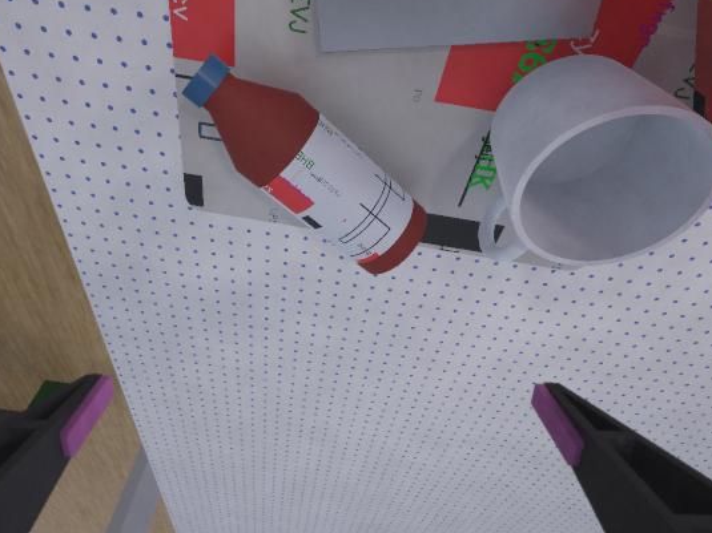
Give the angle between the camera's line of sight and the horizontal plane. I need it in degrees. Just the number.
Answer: 46
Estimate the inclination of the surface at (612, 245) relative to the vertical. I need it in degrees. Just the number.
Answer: 2
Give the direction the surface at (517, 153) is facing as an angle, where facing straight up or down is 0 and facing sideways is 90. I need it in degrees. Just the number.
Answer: 88
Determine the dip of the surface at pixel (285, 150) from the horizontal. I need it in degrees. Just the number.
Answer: 26
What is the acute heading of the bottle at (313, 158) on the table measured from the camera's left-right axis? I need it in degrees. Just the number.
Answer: 46
